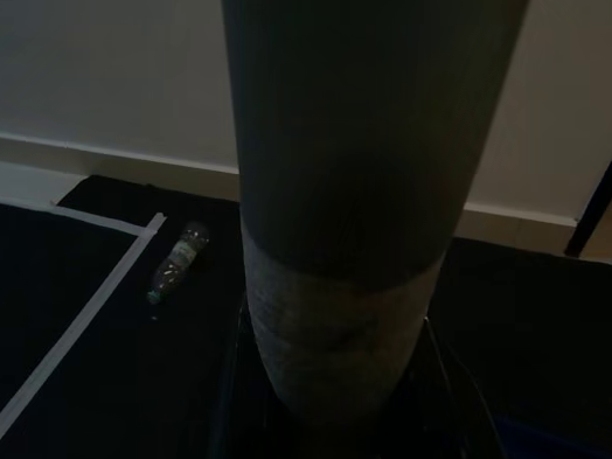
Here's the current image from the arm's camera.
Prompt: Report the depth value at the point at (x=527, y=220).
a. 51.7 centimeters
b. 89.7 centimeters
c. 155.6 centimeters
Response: b.

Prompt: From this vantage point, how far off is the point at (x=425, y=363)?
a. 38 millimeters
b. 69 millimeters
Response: b.

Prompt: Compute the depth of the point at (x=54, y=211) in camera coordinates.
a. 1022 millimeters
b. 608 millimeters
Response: a.

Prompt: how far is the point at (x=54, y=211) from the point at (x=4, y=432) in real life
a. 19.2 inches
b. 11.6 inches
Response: a.

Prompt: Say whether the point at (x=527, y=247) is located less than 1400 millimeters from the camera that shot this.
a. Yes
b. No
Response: a.

